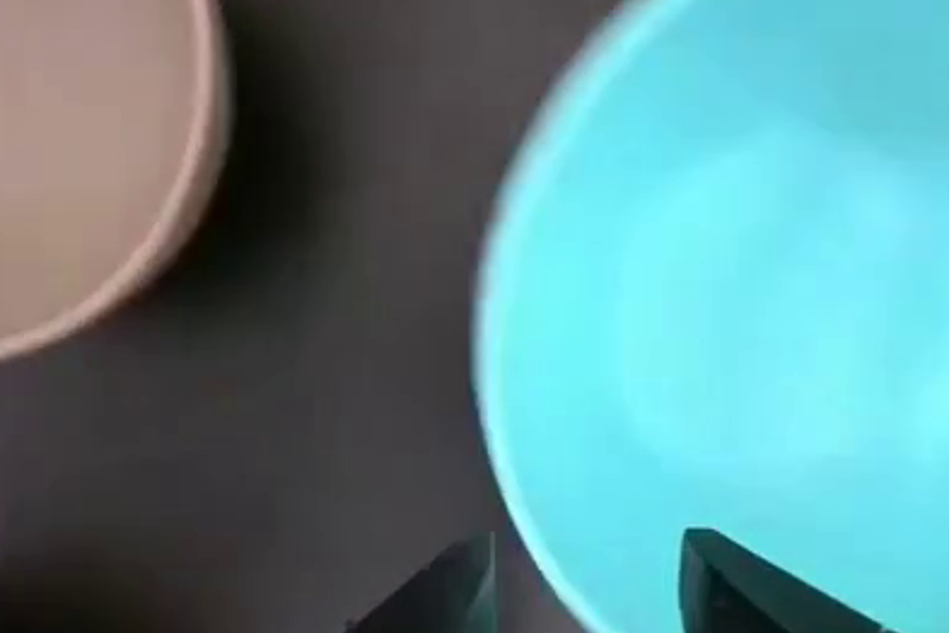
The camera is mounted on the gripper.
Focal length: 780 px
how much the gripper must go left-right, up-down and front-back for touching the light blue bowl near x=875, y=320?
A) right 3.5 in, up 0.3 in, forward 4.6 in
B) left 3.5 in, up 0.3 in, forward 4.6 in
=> A) right 3.5 in, up 0.3 in, forward 4.6 in
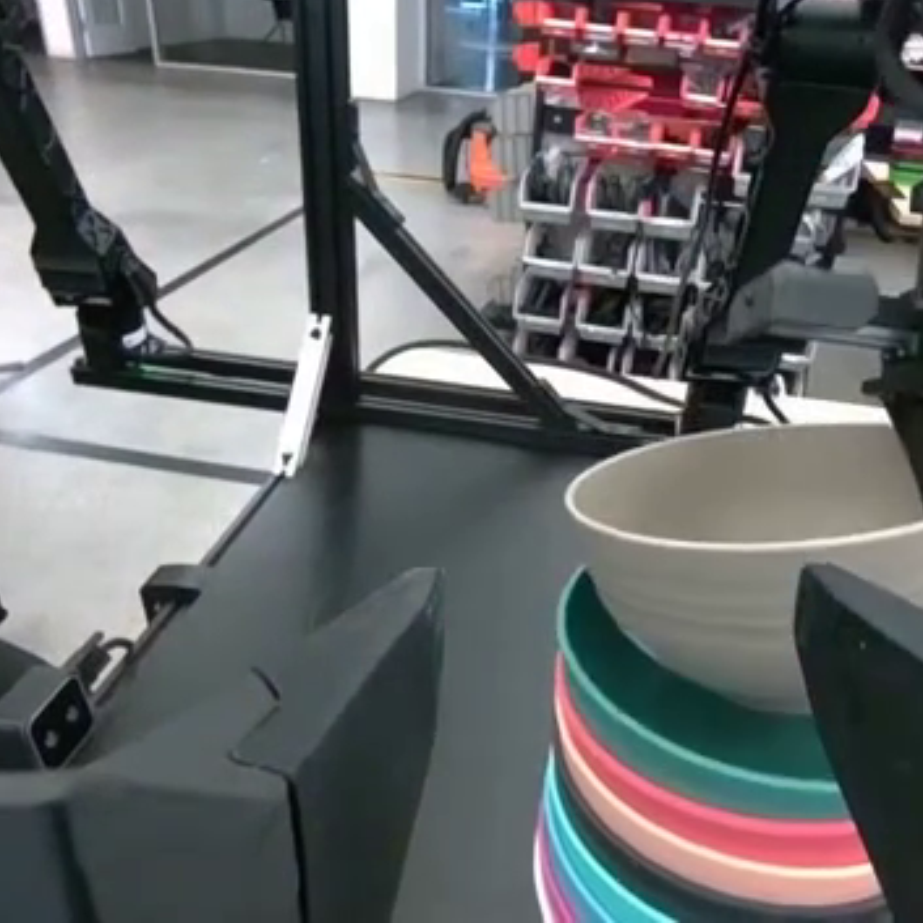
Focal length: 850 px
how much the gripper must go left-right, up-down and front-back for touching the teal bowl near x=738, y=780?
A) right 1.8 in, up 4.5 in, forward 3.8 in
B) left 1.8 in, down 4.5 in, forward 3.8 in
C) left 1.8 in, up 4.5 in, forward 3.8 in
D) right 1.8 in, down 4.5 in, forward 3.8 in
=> D) right 1.8 in, down 4.5 in, forward 3.8 in
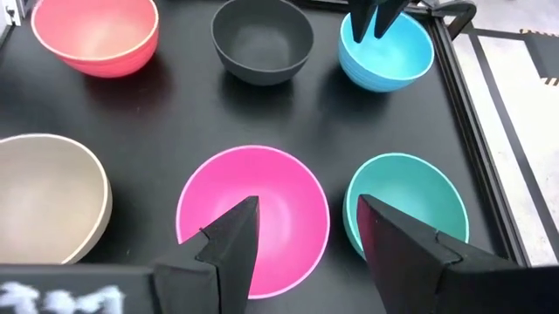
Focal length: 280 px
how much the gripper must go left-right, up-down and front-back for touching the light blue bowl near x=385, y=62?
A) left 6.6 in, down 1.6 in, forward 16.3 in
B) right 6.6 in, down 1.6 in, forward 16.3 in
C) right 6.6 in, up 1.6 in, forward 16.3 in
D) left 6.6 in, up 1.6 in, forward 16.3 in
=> C) right 6.6 in, up 1.6 in, forward 16.3 in
